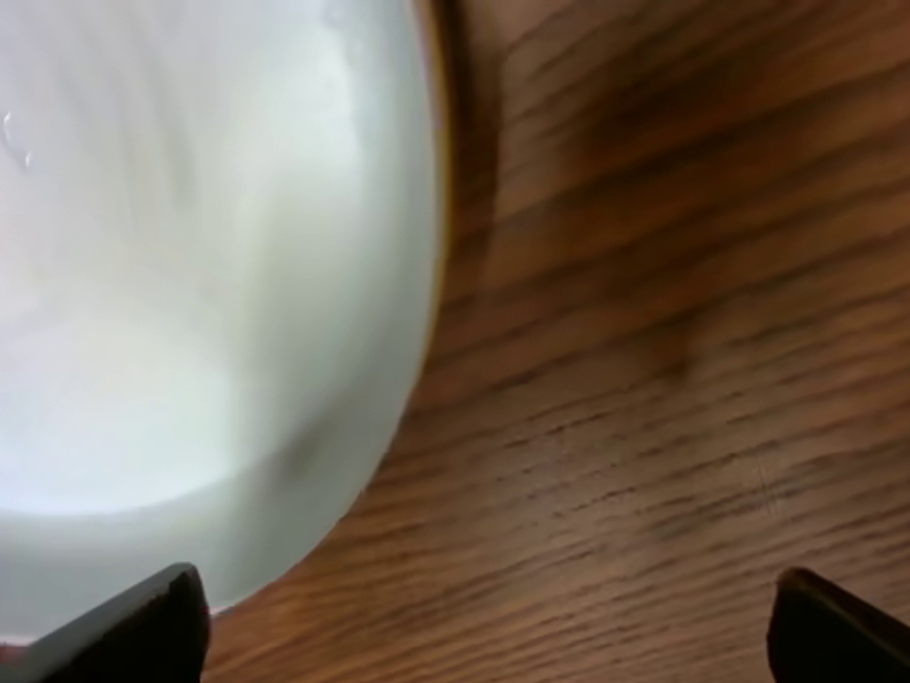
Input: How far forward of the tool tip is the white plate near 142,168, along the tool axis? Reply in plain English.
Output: The forward offset of the white plate near 142,168 from the gripper's fingertips along the gripper's axis is 3.6 centimetres.
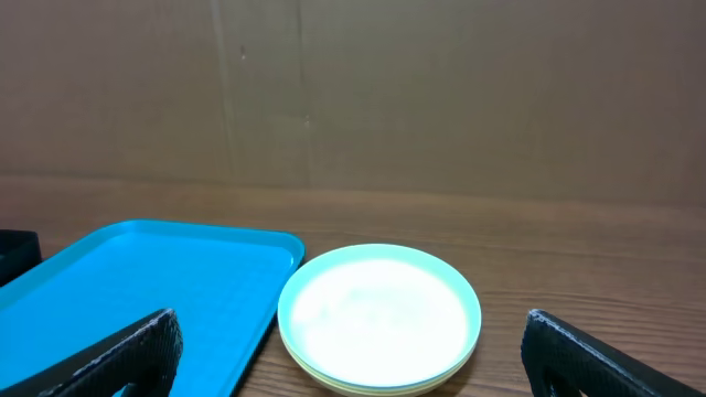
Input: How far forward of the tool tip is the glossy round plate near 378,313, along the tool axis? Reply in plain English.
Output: The forward offset of the glossy round plate near 378,313 from the gripper's fingertips along the gripper's axis is 19.4 centimetres.
